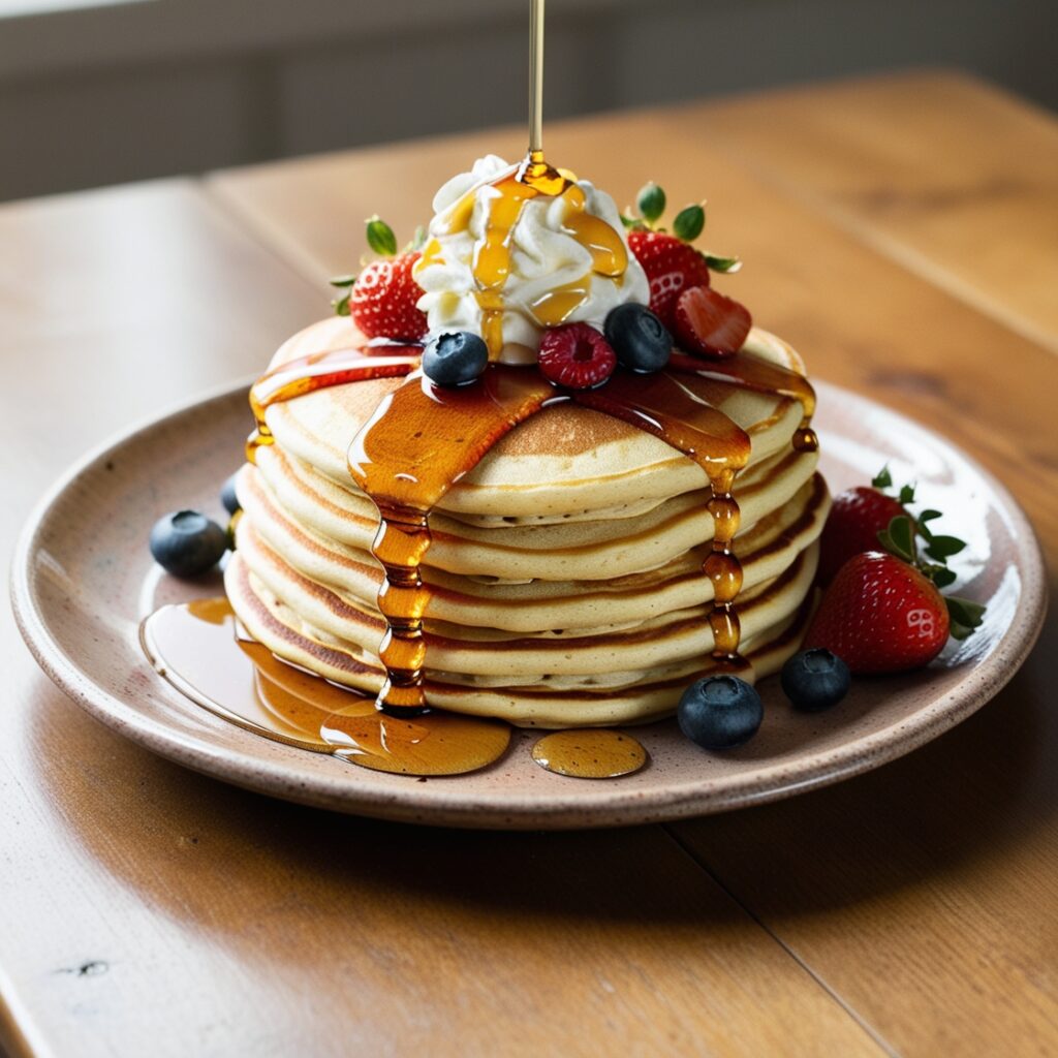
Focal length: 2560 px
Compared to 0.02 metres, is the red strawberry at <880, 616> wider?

Yes

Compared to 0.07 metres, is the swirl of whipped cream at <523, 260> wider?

No

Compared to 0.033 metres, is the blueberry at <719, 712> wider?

No

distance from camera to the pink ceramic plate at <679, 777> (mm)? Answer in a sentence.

The pink ceramic plate at <679, 777> appears at a camera distance of 563 millimetres.

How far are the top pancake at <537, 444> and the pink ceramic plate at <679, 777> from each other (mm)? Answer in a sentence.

From the top pancake at <537, 444> to the pink ceramic plate at <679, 777> it is 81 millimetres.

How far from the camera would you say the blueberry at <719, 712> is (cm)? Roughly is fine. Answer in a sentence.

From the viewpoint of this photo, the blueberry at <719, 712> is 57 centimetres away.

